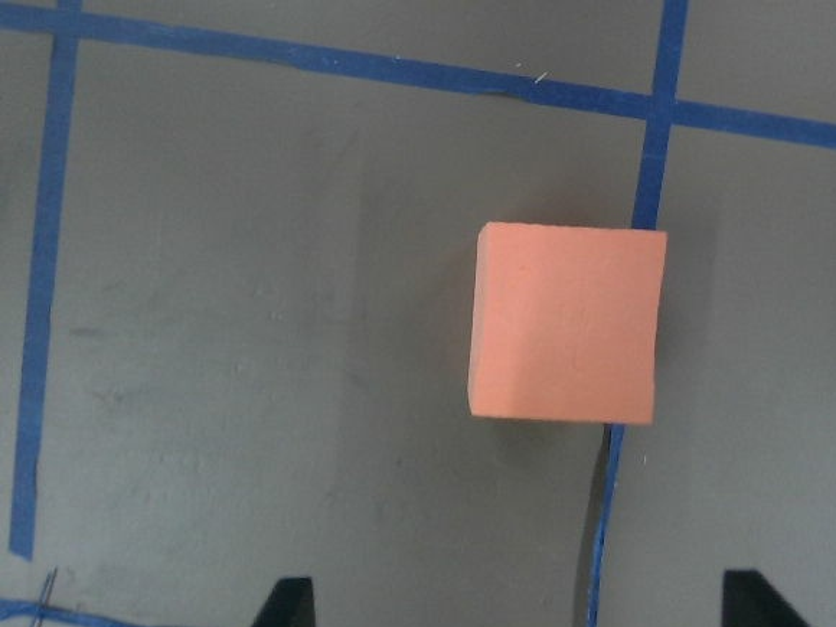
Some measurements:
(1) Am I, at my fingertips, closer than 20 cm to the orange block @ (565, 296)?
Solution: Yes
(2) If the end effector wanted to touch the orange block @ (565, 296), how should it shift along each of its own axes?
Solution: 2.0 cm right, 6.8 cm up, 6.1 cm forward
